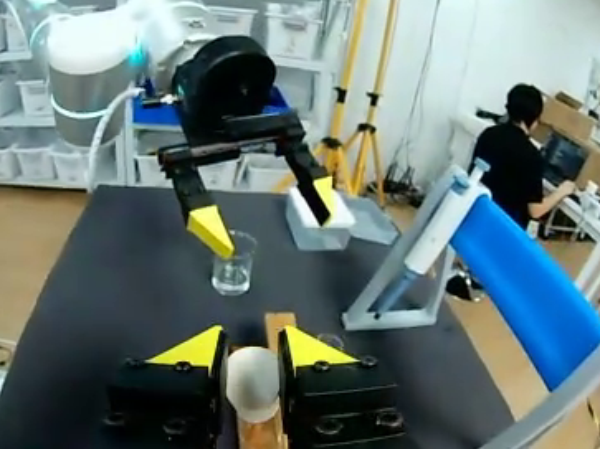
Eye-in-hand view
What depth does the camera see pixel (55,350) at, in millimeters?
356 millimeters
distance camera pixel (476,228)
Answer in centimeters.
34.4 centimeters
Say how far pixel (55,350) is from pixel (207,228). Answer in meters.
0.326 meters
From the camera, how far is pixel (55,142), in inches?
68.7 inches
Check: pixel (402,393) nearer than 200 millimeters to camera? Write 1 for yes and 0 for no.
0
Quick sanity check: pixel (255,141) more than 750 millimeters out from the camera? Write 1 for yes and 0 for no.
0
